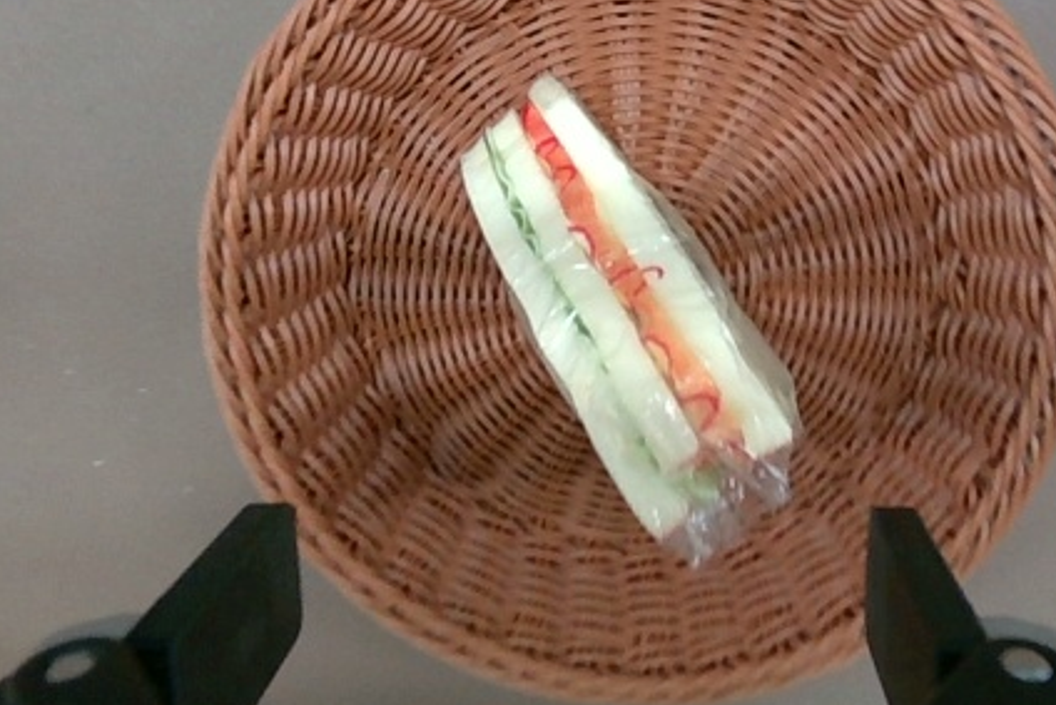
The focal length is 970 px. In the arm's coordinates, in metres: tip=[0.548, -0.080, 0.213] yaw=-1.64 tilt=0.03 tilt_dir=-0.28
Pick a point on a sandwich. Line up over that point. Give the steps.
Sandwich: at (626, 315)
Where the gripper would land: (613, 350)
Gap right in the image ≈ 0.003 m
Gap up in the image ≈ 0.008 m
Image right, in the arm's axes = (cos(yaw), sin(yaw)) = (cos(-1.64), sin(-1.64)) = (-0.069, -0.998)
Image up, in the arm's axes = (-sin(yaw), cos(yaw)) = (0.998, -0.069)
Move = gap right × image right + gap up × image up = 0.003 × (-0.069, -0.998) + 0.008 × (0.998, -0.069) = (0.008, -0.004) m
New position = tip + move = (0.548, -0.080) + (0.008, -0.004) = (0.556, -0.084) m
Distance to move = √(0.008² + (-0.004)²) = 0.009 m
Lined up already (within 0.02 m)? 0.009 < 0.02, so yes
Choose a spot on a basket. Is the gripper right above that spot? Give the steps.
Basket: at (880, 262)
Where the gripper would land: (613, 350)
Gap right in the image ≈ 0.095 m
Gap up in the image ≈ 0.006 m
Image right, in the arm's axes = (cos(yaw), sin(yaw)) = (cos(-1.64), sin(-1.64)) = (-0.069, -0.998)
Image up, in the arm's axes = (-sin(yaw), cos(yaw)) = (0.998, -0.069)
Move = gap right × image right + gap up × image up = 0.095 × (-0.069, -0.998) + 0.006 × (0.998, -0.069) = (-0.001, -0.095) m
New position = tip + move = (0.548, -0.080) + (-0.001, -0.095) = (0.547, -0.175) m
Distance to move = √((-0.001)² + (-0.095)²) = 0.095 m
Lined up (within 0.02 m)? 0.095 ≥ 0.02, so no
